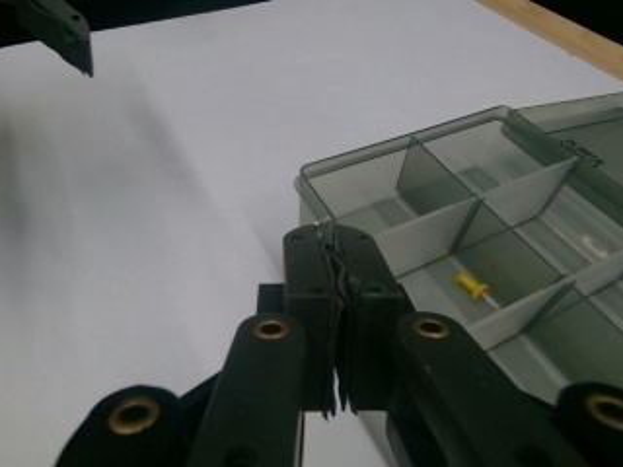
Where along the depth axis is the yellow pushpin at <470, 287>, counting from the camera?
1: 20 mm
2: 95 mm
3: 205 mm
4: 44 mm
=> 3
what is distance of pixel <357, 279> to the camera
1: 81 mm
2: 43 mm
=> 1
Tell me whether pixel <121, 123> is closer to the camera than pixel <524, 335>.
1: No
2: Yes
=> 1
